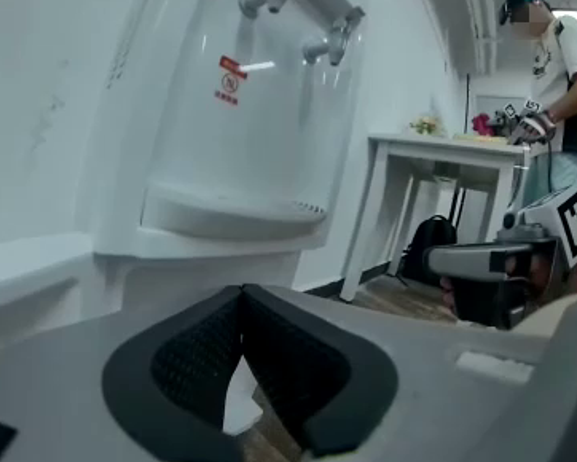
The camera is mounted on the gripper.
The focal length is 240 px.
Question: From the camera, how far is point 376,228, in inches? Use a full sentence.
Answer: The estimated depth of point 376,228 from the camera is 54.6 inches.

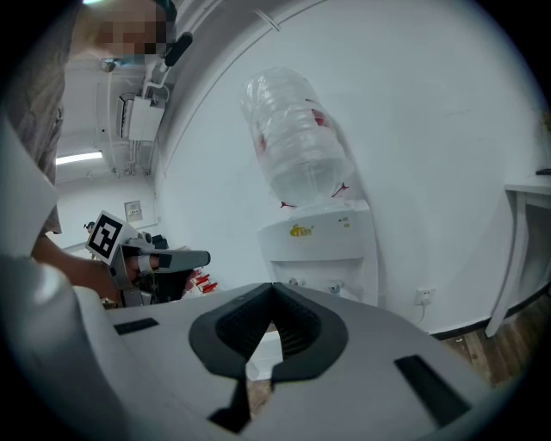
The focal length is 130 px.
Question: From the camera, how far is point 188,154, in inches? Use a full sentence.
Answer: The estimated depth of point 188,154 from the camera is 47.8 inches.

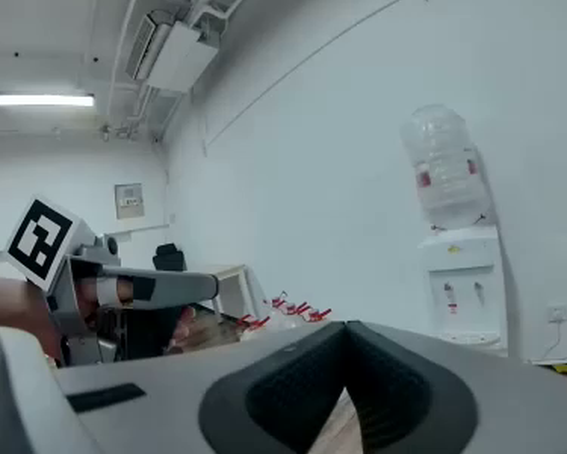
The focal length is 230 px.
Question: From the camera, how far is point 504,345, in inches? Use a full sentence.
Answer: The estimated depth of point 504,345 from the camera is 21.5 inches.

